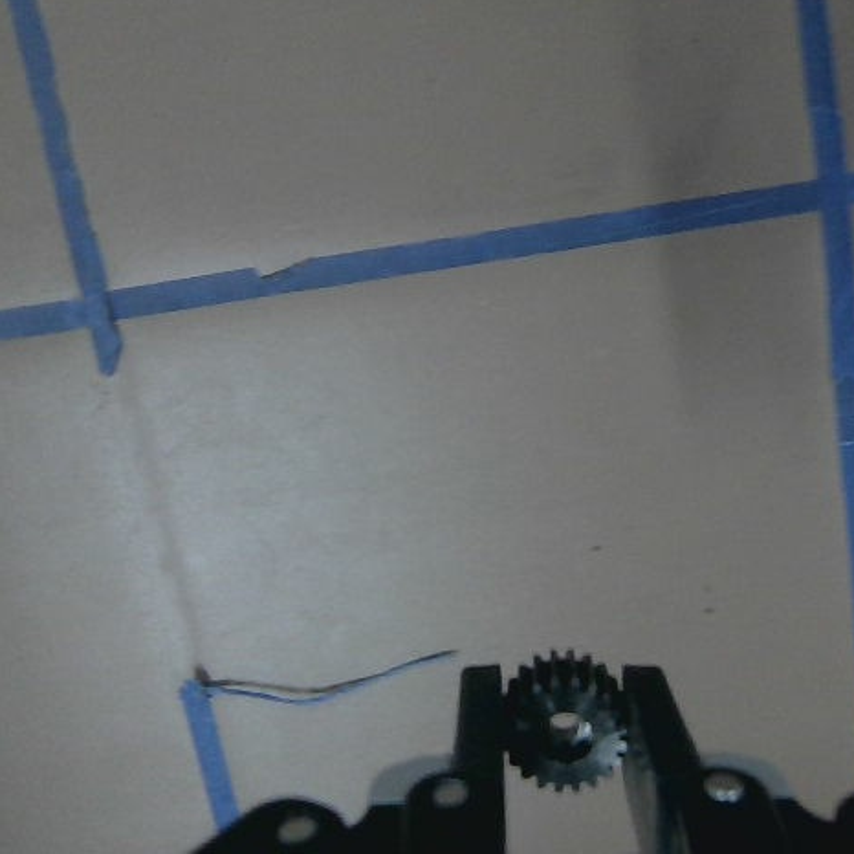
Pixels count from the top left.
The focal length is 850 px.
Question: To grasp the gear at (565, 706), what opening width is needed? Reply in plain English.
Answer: For the gear at (565, 706), the width is 19 millimetres.

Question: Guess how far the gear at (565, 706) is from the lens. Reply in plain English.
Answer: The gear at (565, 706) has a depth from the camera of 141 millimetres.

